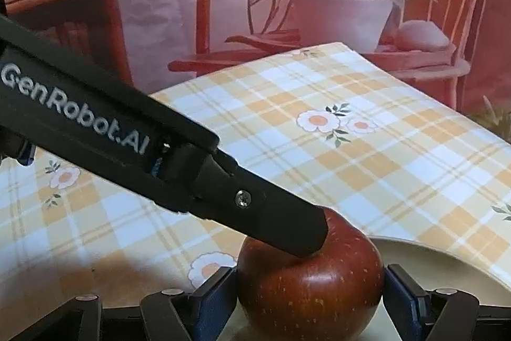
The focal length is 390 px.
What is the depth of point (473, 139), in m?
0.342
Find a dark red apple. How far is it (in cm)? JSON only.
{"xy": [311, 305], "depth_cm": 11.9}
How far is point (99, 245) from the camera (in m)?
0.231
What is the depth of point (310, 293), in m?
0.119
